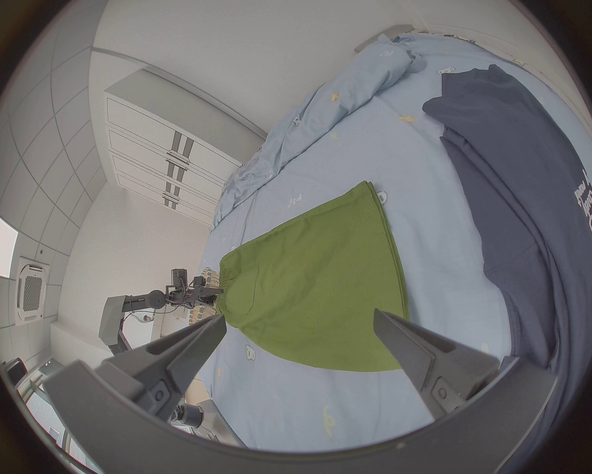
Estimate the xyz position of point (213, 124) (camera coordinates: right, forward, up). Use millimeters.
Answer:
(-735, 1152, 1011)

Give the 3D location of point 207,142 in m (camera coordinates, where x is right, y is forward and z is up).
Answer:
(-0.714, 1.091, 0.780)

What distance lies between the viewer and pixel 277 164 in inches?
23.69

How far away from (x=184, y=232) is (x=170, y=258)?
57.8 cm

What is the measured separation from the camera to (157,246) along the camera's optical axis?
91.73 inches

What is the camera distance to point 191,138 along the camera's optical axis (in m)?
1.038

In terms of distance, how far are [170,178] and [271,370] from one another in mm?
2040

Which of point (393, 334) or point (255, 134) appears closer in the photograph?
point (393, 334)

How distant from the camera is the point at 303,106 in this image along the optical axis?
0.526 metres

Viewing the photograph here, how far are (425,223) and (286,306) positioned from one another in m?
0.257

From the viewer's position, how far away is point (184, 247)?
8.457 ft

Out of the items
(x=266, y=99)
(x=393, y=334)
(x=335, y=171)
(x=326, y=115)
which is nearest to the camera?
(x=393, y=334)

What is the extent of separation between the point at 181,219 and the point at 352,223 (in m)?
3.030

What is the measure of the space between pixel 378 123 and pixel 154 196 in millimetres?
2685

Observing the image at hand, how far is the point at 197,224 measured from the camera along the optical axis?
2.576 m

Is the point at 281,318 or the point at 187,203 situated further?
the point at 187,203

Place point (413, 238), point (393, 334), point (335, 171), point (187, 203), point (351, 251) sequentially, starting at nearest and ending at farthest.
point (393, 334) < point (413, 238) < point (351, 251) < point (335, 171) < point (187, 203)

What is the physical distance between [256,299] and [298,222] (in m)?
0.194

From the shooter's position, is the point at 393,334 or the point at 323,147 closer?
the point at 393,334

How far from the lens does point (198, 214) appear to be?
7.037 ft

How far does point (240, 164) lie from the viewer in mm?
1286

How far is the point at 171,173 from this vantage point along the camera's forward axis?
1391mm

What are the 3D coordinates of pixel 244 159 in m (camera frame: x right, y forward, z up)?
(-0.447, 1.307, 0.693)
